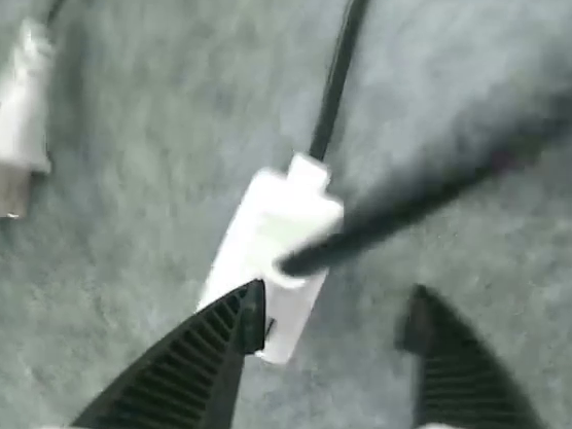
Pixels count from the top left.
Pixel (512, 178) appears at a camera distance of 148 mm.
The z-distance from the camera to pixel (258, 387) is 154 mm.
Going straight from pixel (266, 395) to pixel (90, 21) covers 139 mm.
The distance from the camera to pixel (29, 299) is 155 mm.
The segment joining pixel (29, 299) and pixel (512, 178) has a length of 161 mm.
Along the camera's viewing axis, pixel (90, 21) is 159 mm out.
